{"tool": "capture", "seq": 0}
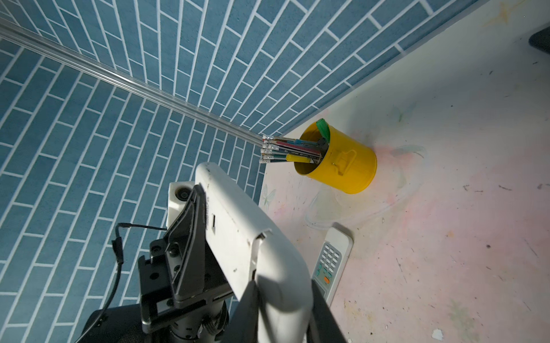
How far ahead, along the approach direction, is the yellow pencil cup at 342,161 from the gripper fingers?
22.1 cm
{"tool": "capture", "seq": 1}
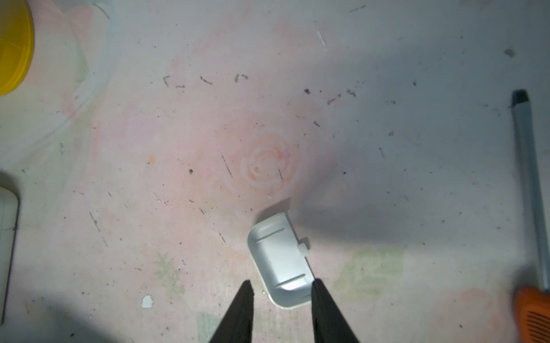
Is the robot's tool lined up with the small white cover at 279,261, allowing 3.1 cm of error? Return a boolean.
true
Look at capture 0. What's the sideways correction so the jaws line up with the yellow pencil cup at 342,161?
10.2 cm right
